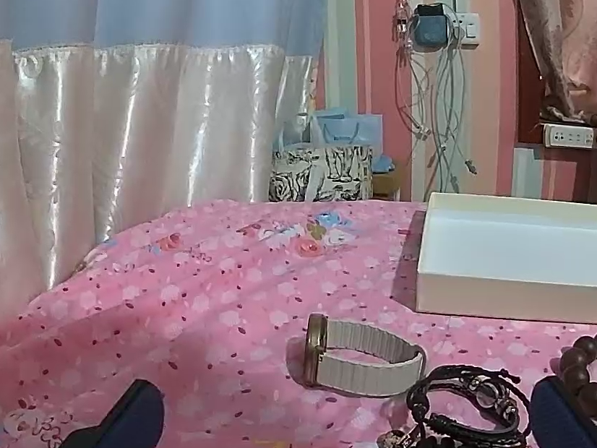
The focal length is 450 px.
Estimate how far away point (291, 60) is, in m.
1.129
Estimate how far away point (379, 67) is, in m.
1.142
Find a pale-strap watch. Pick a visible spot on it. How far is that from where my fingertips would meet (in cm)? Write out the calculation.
Where the fingertips would meet: pixel (343, 376), depth ≈ 13.1 cm
Pale-strap watch: pixel (350, 376), depth ≈ 25.0 cm
Forward = object depth - fingertip depth = 25.0 - 13.1 = 11.9 cm
Right of the fingertips ≈ 0.4 cm
Down from the fingertips ≈ 3.2 cm
Straight-line distance = √(forward² + right² + down²) = √(11.9² + 0.4² + 3.2²) = 12.3 cm
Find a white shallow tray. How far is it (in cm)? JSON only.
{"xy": [494, 256], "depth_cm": 44.0}
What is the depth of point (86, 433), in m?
0.075
